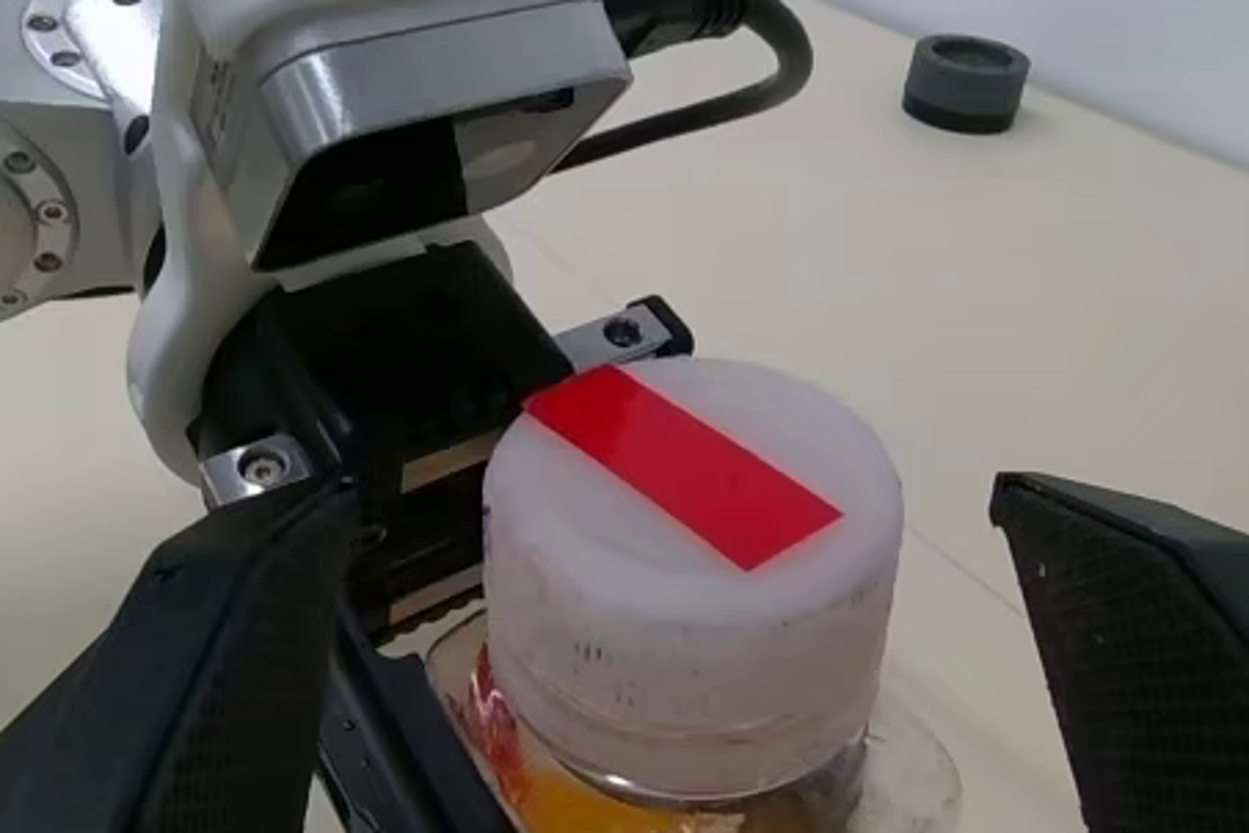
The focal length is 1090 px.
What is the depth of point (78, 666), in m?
0.067
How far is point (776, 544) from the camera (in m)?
0.100
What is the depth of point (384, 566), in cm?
16.0
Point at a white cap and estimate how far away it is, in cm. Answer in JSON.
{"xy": [682, 674], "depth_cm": 9.7}
